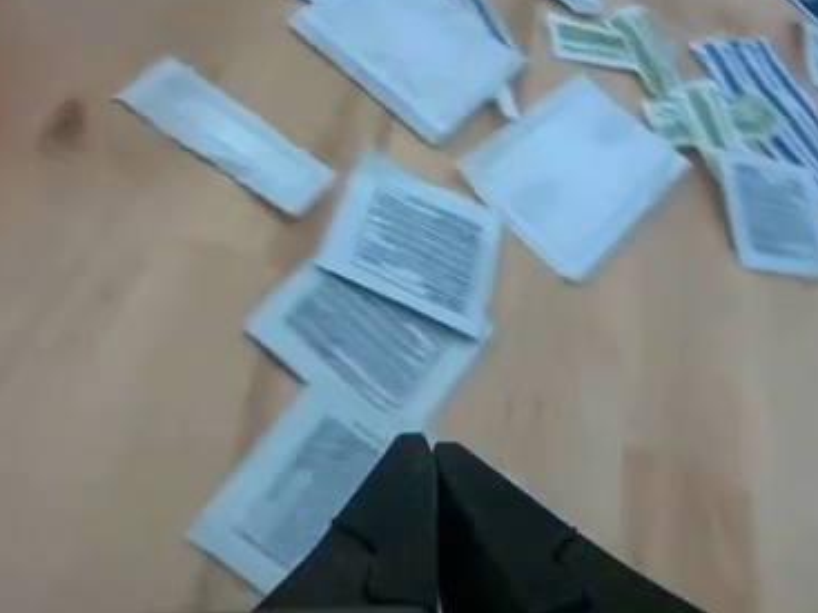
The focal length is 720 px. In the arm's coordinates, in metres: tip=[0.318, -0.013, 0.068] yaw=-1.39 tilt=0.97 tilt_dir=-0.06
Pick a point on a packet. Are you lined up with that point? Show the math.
Packet: pixel (302, 473)
Where the gripper would land, going straight down: (328, 574)
Gap right in the image ~ -0.007 m
Gap up in the image ~ 0.022 m
Image right, in the arm's axes = (cos(yaw), sin(yaw)) = (cos(-1.39), sin(-1.39)) = (0.180, -0.984)
Image up, in the arm's axes = (-sin(yaw), cos(yaw)) = (0.984, 0.180)
Move = gap right * image right + gap up * image up = -0.007 * (0.180, -0.984) + 0.022 * (0.984, 0.180) = (0.020, 0.011) m
New position = tip + move = (0.318, -0.013) + (0.020, 0.011) = (0.338, -0.002) m
Distance to move = sqrt(0.020**2 + 0.011**2) = 0.023 m
Lined up (within 0.02 m)? 0.023 >= 0.02, so no
